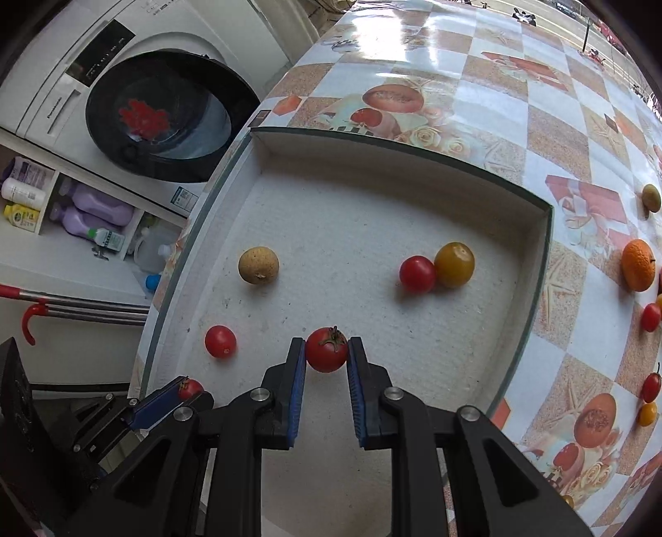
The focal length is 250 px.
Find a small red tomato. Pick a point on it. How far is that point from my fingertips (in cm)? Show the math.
Where the fingertips would meet: at (326, 352), depth ≈ 12.9 cm
Small red tomato: at (417, 274), depth ≈ 12.2 cm
Forward = object depth − fingertip depth = 12.2 − 12.9 = -0.7 cm
Right of the fingertips ≈ 4.5 cm
Down from the fingertips ≈ -4.1 cm
Total distance = √(forward² + right² + down²) = √((-0.7)² + 4.5² + (-4.1)²) = 6.1 cm
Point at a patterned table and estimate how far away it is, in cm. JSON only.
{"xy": [497, 103], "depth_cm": 13.5}
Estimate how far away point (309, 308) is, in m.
0.155
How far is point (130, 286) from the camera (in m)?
0.596
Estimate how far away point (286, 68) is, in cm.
94.8
